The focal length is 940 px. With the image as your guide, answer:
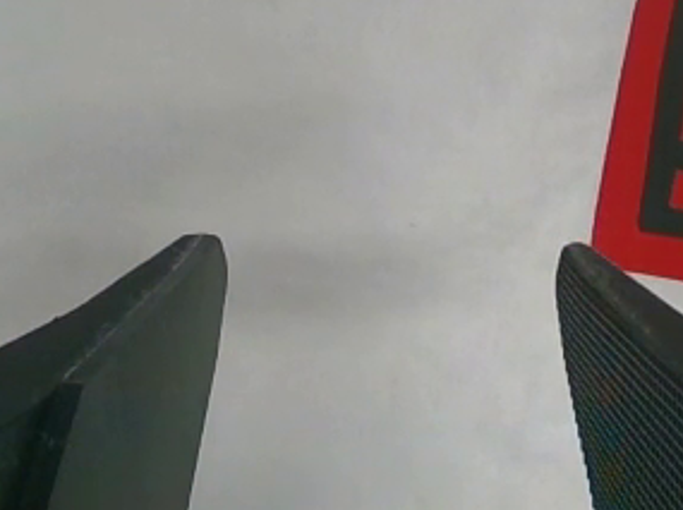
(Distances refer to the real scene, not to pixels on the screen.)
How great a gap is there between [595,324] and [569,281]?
20 millimetres

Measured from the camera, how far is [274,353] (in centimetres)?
23.0

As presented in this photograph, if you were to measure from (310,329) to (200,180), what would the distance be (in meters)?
0.044

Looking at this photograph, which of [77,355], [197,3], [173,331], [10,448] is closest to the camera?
[10,448]

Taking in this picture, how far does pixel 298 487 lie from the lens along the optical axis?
0.235 m

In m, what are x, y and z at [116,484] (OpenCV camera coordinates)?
(-0.023, 0.023, 0.101)

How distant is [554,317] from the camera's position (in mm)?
232

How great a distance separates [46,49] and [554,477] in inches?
6.30

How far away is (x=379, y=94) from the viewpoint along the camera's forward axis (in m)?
0.221

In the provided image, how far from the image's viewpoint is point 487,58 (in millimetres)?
221

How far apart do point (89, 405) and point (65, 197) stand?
5.48 inches

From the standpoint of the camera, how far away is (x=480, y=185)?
0.226 meters

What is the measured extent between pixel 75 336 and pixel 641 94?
164 millimetres

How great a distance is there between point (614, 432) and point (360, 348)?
124 mm

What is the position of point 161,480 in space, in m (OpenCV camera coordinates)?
(-0.022, 0.027, 0.119)

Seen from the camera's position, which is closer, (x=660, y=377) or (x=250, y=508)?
(x=660, y=377)

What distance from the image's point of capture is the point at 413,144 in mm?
223

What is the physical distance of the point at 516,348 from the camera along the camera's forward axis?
23.2 centimetres

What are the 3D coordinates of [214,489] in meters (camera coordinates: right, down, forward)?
(-0.030, 0.056, 0.234)

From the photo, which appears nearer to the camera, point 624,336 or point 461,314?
point 624,336

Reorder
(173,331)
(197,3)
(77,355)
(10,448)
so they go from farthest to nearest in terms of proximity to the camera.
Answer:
1. (197,3)
2. (173,331)
3. (77,355)
4. (10,448)

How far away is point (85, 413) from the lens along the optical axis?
0.090 metres
